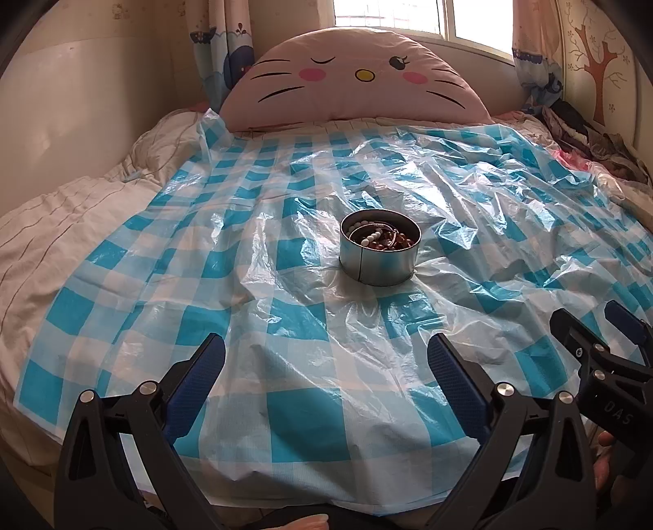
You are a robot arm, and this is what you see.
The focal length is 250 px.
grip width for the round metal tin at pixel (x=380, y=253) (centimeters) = 8.8
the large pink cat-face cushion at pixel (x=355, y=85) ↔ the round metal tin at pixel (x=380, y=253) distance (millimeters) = 823
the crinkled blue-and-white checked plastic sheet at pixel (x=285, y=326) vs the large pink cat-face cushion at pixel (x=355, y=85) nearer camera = crinkled blue-and-white checked plastic sheet
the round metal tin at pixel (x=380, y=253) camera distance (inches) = 10.3
